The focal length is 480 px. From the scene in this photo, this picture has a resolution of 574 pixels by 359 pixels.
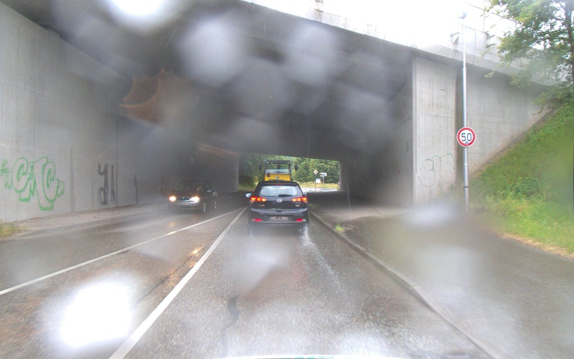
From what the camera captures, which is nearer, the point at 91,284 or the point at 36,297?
the point at 36,297

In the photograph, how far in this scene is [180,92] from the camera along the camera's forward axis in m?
30.3

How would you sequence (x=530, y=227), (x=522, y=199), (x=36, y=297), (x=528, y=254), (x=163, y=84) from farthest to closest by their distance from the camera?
(x=163, y=84), (x=522, y=199), (x=530, y=227), (x=528, y=254), (x=36, y=297)

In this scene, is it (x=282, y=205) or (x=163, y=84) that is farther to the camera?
(x=163, y=84)

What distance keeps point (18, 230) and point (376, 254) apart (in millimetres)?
9314

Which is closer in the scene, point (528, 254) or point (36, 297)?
point (36, 297)

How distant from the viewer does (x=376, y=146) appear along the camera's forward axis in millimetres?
33164

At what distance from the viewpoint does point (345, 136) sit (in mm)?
49439

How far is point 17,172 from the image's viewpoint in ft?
50.7

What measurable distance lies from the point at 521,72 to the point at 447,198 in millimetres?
5670

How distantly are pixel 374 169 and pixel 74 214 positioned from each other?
2171 cm

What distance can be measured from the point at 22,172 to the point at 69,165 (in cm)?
314

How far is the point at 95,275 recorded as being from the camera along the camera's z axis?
7535 millimetres

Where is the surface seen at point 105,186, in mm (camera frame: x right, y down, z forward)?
(-8529, 419, 22059)

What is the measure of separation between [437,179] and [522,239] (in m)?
11.6

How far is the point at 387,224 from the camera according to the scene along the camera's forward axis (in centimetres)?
1458

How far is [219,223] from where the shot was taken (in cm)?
1674

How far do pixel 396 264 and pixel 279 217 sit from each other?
522 cm

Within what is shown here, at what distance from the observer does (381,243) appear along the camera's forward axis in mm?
10411

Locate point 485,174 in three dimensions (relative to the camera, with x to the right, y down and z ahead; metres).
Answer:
(8.70, -0.09, 21.68)

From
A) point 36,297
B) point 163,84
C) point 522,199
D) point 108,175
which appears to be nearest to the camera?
point 36,297

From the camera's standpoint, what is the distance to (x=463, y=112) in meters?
23.0

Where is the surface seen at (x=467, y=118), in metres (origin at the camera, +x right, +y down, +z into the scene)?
(8.41, -2.67, 23.14)
